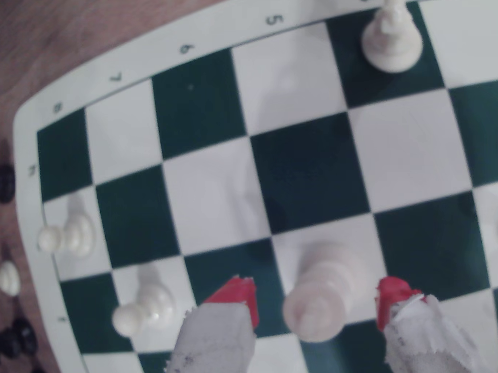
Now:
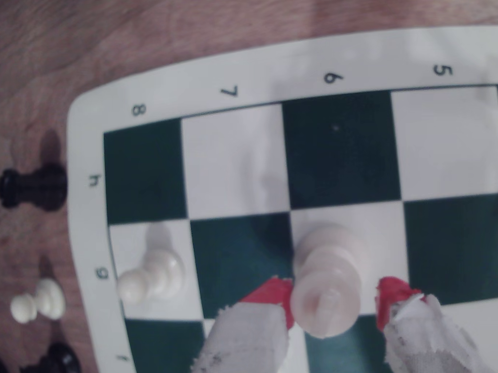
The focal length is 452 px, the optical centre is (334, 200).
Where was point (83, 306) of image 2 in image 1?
[32, 279]
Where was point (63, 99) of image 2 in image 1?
[10, 113]
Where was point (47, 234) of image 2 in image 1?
[5, 223]
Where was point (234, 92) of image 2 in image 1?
[119, 77]
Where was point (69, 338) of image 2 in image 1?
[25, 311]
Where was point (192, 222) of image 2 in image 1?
[96, 187]
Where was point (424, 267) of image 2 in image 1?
[276, 193]
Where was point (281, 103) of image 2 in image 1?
[151, 78]
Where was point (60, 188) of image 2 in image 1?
[10, 182]
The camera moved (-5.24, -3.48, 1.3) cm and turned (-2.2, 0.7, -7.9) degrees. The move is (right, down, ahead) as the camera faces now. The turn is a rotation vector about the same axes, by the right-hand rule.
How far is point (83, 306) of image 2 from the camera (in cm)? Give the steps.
Match in image 1: (32, 279)
Lens distortion: too large to triangulate
Depth ≈ 16.3 cm
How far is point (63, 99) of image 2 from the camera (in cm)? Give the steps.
Match in image 1: (10, 113)
Lens distortion: too large to triangulate
Depth ≈ 16.1 cm
